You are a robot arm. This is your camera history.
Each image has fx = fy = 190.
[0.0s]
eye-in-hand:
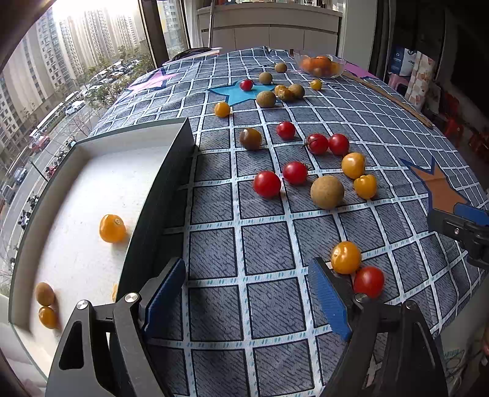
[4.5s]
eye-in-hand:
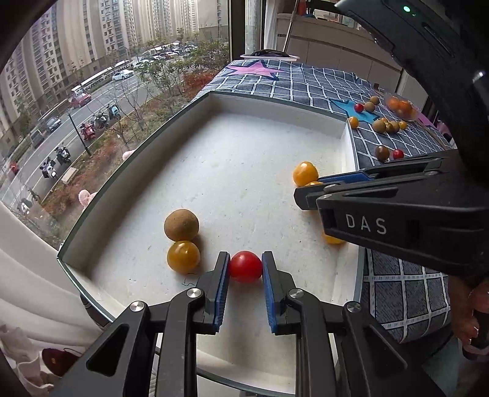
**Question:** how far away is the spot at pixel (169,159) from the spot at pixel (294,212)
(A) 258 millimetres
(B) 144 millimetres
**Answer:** (B)

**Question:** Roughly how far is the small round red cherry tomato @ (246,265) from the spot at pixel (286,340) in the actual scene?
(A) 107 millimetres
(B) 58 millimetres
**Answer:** (B)

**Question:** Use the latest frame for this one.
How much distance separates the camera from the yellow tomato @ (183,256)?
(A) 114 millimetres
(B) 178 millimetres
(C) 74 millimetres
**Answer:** (A)

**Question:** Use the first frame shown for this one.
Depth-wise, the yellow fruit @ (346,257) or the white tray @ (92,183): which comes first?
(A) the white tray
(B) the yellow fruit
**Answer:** (B)

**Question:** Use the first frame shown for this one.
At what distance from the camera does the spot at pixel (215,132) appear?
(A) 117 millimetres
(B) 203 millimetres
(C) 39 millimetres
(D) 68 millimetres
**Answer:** (B)

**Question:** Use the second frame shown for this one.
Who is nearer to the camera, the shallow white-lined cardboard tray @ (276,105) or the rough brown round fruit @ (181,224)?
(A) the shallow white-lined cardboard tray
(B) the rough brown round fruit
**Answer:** (B)

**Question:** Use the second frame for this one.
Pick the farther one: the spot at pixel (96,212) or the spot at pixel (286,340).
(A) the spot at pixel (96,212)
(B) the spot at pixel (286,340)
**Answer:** (A)

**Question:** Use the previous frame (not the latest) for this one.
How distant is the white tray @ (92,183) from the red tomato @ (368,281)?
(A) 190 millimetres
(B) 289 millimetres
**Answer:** (B)

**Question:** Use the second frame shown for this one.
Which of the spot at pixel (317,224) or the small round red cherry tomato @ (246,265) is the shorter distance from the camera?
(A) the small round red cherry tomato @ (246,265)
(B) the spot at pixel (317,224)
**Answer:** (A)

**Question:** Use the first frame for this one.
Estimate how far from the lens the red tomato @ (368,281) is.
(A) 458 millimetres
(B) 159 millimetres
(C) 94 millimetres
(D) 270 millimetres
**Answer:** (C)

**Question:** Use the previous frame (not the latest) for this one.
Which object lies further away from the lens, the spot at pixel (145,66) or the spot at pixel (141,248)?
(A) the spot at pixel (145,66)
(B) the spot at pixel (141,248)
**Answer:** (A)

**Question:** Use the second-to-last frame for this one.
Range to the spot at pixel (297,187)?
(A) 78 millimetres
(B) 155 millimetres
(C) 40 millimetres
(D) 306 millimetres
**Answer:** (B)

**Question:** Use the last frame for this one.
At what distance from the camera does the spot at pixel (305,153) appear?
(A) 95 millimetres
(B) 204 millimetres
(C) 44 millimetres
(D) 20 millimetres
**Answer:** (B)

